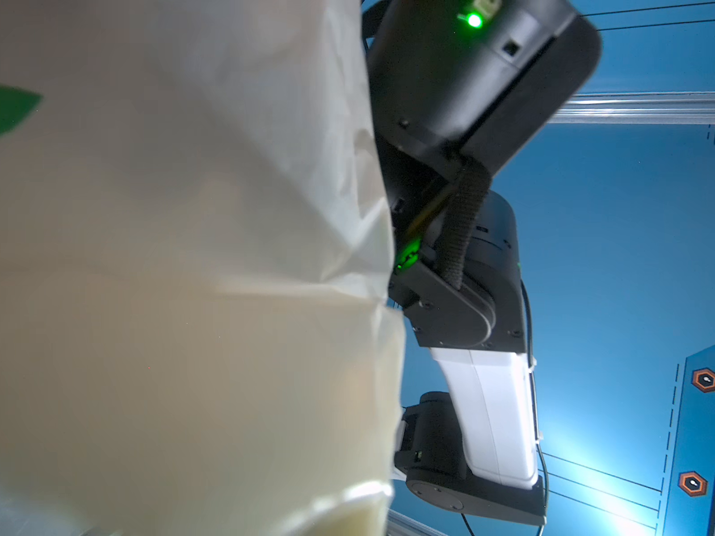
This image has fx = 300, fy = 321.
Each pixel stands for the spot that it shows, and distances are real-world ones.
[request] Compute the norm of the vector from the point at (x=596, y=393) to the point at (x=592, y=404).
[reply] 1.0 inches
[request] Camera-to-point at (x=666, y=419) range?
[reply] 26.9 inches
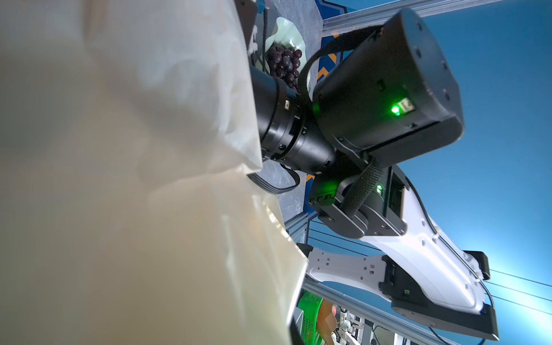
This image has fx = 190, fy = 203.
[request] Compute the norm of the vector from the point at (x=494, y=59) to the point at (x=484, y=62).
[reply] 0.8 inches
[request] Camera-to-point at (x=484, y=62) range?
[reply] 22.6 inches
